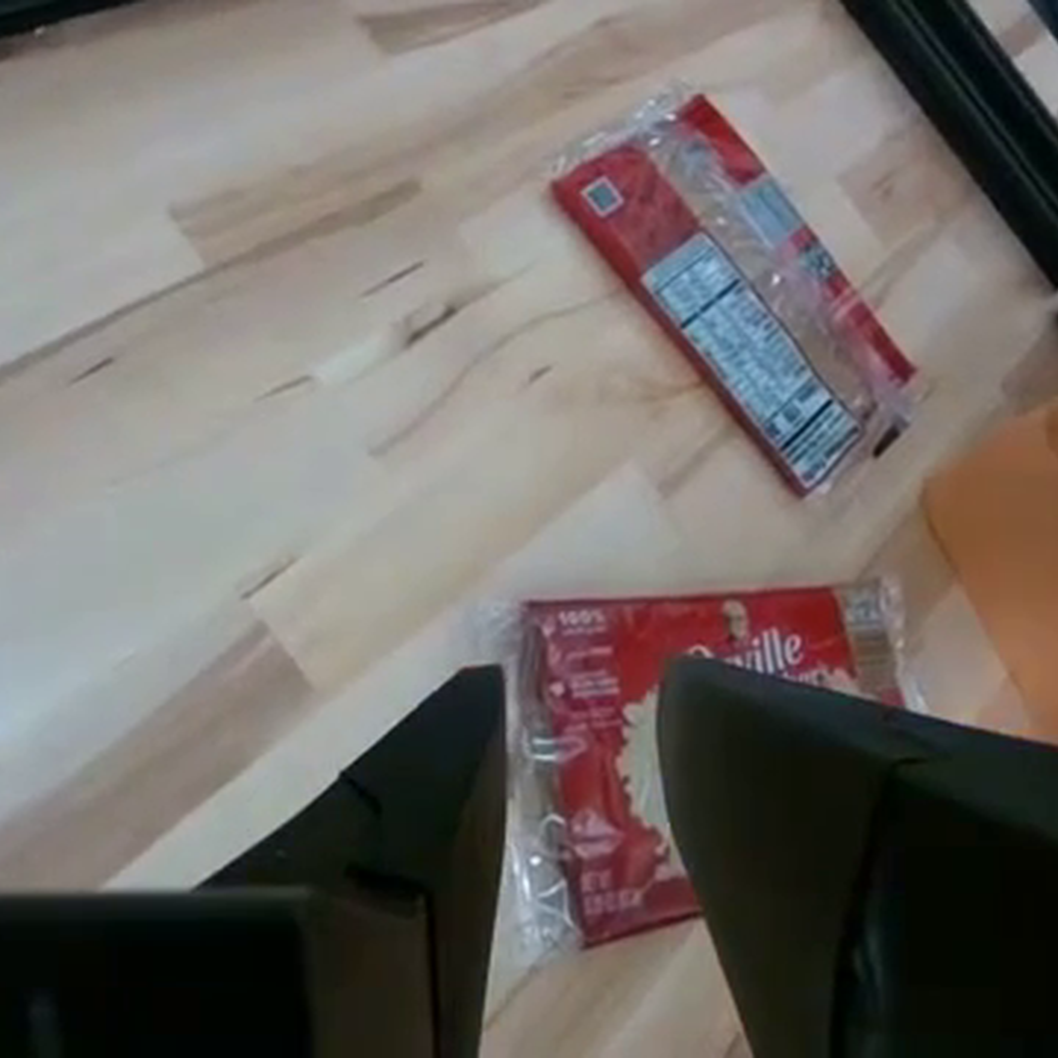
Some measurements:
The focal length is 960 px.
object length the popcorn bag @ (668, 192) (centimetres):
17.5
